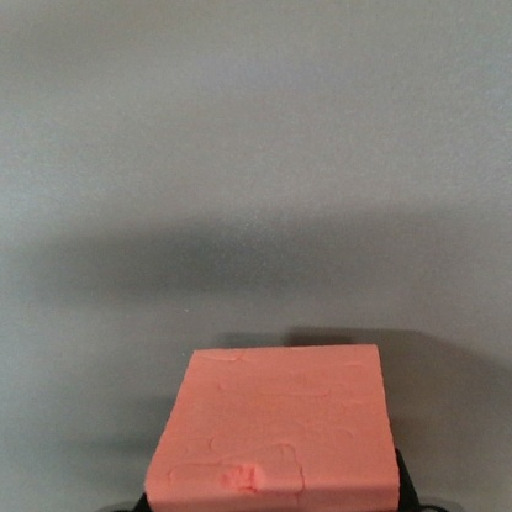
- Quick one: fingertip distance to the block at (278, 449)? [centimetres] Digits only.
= 4.8
